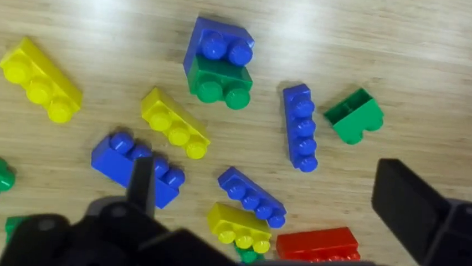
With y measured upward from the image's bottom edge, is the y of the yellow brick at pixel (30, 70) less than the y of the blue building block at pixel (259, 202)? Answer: no
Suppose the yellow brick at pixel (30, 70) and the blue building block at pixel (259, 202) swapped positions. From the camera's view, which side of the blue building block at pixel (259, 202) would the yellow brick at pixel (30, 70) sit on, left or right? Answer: right
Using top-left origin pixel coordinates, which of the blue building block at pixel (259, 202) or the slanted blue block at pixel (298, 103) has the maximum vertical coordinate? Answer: the blue building block
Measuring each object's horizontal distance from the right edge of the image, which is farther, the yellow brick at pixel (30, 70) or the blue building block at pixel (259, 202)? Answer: the yellow brick
